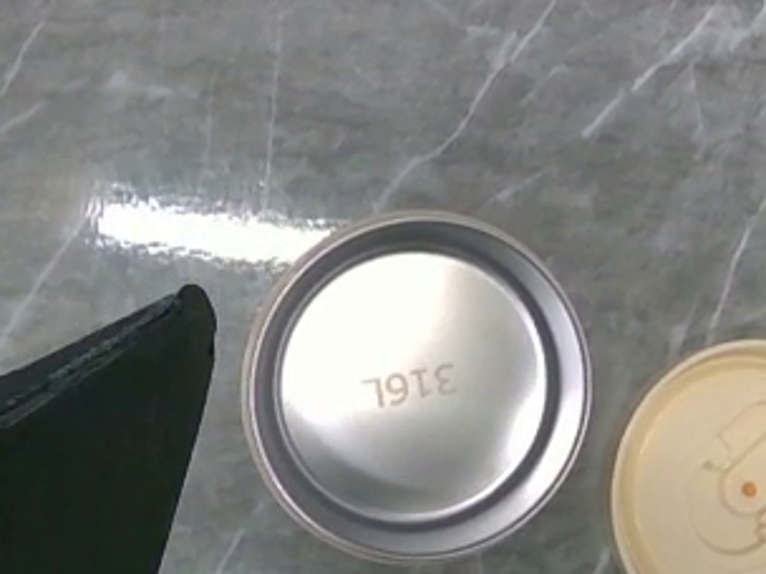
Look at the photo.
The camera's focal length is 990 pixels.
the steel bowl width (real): 4.5 inches
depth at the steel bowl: 14.2 inches
